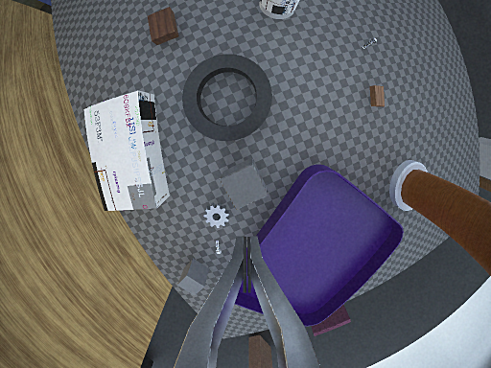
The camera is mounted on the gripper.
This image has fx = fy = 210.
By how much, and which way, is the gear off to the side of the gripper? 4.5 cm to the left.
Gripper-frame vertical error to the block at (377, 96)? 14.2 cm up.
How far left/right, up/down and in/out from the fingertips is the cube at (244, 184)? 0.3 cm to the left, 1.5 cm up, 10.9 cm forward.
What's the distance from my viewpoint to the roll of tape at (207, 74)? 23.0 cm.
